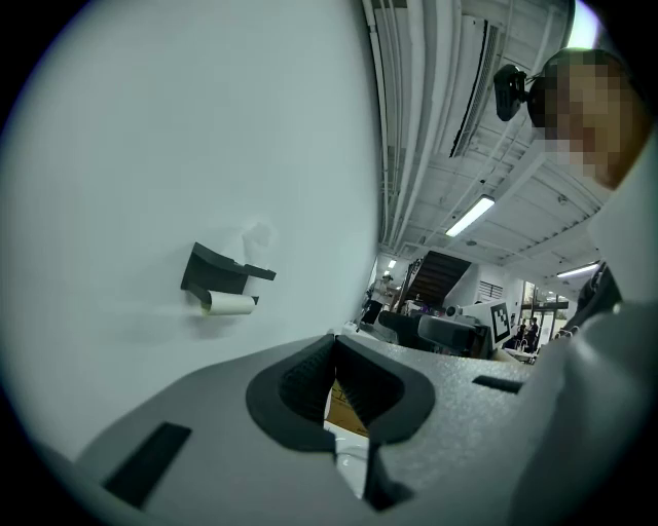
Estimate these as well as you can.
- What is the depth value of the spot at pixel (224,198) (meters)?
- The camera is 0.276 meters from the spot at pixel (224,198).
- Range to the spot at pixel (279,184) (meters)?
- Its depth is about 0.409 meters.
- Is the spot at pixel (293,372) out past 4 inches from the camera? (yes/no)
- No.
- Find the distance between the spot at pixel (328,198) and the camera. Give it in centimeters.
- About 72.8 centimeters from the camera.
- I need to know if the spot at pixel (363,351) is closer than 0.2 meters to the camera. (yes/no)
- Yes.
